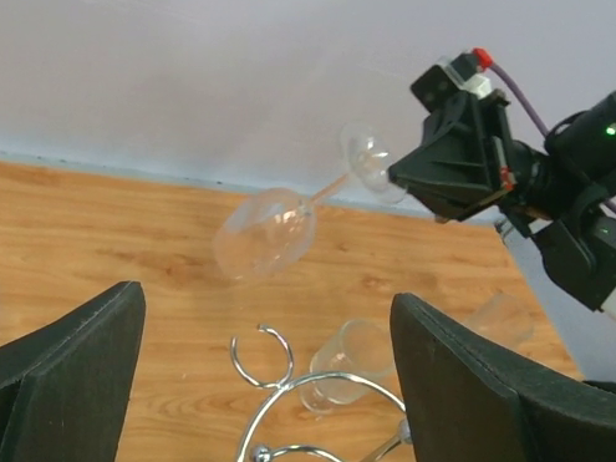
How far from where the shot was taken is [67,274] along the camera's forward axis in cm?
58.9

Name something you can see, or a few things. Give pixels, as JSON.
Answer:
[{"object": "held glass", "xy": [265, 235]}, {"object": "rack", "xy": [308, 445]}]

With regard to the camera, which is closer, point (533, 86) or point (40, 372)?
point (40, 372)

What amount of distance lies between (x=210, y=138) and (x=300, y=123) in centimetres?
13.1

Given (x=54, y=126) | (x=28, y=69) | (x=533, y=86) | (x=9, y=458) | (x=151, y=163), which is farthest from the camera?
(x=533, y=86)

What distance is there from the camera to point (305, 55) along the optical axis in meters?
0.692

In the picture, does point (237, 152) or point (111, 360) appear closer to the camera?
point (111, 360)

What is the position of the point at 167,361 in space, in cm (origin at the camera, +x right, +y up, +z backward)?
(-15.5, -14.4, -58.0)

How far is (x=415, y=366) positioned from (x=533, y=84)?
837 millimetres

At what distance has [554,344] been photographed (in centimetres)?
93.6

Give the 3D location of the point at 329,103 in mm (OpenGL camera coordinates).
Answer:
(28, 179, -765)

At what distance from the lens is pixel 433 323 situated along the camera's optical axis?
11.5cm

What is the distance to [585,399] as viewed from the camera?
7.7 centimetres

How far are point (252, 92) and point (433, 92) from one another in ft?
0.929

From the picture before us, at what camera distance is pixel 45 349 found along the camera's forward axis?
0.297 feet

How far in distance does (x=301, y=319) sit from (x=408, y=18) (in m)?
0.411

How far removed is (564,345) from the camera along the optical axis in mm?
946

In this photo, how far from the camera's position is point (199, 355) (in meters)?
0.604
